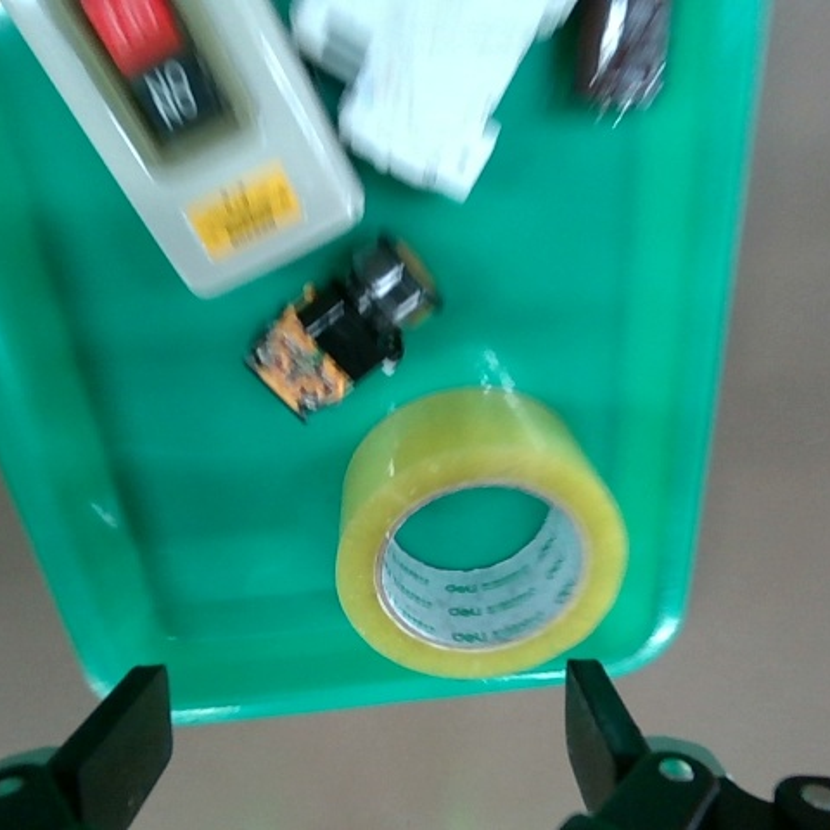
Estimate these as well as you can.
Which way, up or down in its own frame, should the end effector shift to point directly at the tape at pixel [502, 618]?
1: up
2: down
2

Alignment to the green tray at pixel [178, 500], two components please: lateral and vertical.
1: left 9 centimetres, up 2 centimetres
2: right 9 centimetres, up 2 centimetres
1

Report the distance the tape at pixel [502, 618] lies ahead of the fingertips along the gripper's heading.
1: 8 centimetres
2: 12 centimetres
2

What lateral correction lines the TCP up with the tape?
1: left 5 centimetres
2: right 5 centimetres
2

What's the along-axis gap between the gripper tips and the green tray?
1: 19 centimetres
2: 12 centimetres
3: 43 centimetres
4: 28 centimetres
2

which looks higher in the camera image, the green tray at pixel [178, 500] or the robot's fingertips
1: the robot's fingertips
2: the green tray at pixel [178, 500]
2

